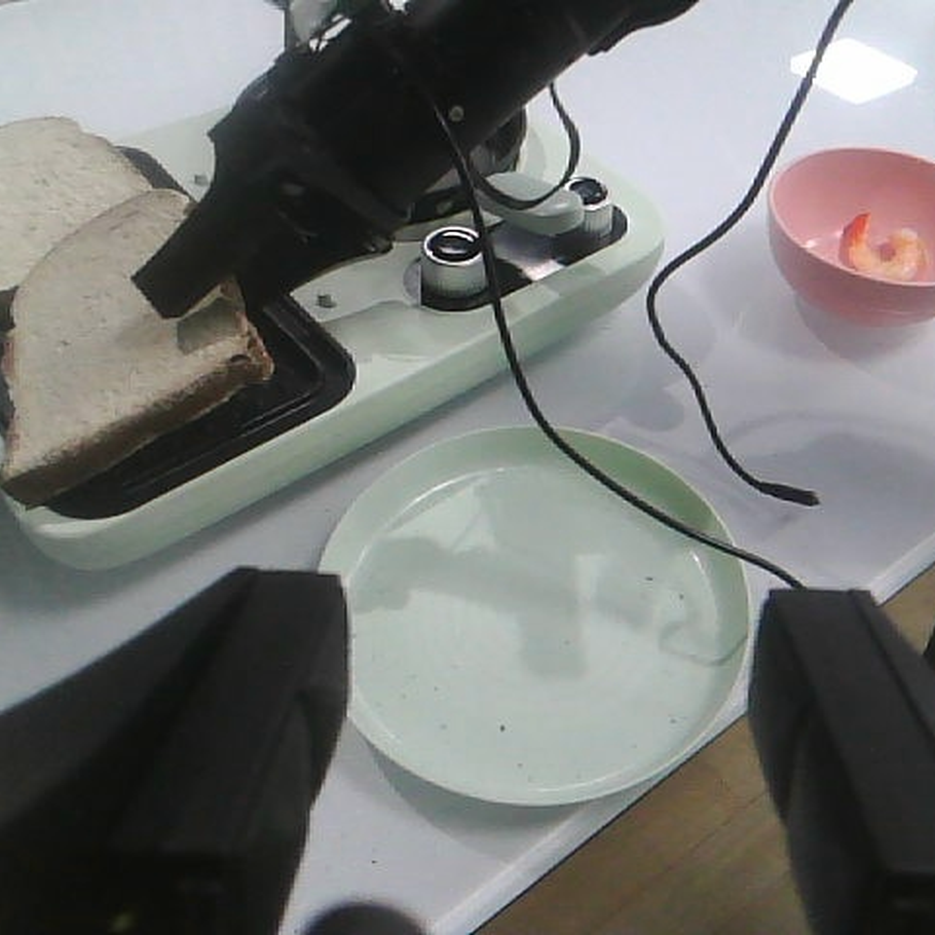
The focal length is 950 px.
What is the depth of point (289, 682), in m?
0.092
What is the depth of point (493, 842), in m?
0.352
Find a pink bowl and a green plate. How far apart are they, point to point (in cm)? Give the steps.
Pink bowl: at (834, 186), depth ≈ 59.7 cm
Green plate: at (548, 643), depth ≈ 40.4 cm
Offset across the image ≈ 29.8 cm
Depth offset = 59.7 − 40.4 = 19.3 cm
Total distance = √(offset across the image² + depth offset²) = √(29.8² + 19.3²) = 35.5 cm
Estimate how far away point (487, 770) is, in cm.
36.4
